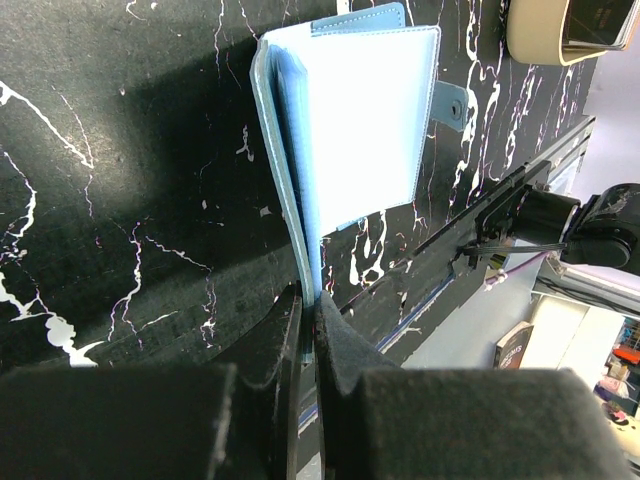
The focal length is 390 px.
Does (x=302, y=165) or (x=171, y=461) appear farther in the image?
(x=302, y=165)

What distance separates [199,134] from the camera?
0.151 m

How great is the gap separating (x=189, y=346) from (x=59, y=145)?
10.4 cm

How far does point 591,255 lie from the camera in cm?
38.8

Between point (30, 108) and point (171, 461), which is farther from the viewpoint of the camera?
point (30, 108)

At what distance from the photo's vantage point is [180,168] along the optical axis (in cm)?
15.1

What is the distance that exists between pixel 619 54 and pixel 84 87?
2.345 ft

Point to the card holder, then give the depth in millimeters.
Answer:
[360, 120], 174 millimeters

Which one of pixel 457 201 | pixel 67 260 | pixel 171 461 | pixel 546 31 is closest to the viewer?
pixel 171 461

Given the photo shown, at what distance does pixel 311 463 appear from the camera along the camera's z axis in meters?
0.316

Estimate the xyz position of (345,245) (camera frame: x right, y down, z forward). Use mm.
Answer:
(21, 2, 248)

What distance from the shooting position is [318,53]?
0.154m

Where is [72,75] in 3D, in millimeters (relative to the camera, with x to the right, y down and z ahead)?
(-72, -50, 116)

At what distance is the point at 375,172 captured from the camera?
0.640 ft

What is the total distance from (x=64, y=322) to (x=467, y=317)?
1.517 ft

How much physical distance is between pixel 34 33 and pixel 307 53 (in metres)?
0.089

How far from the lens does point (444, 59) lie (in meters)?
0.259

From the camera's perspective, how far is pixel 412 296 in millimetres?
353
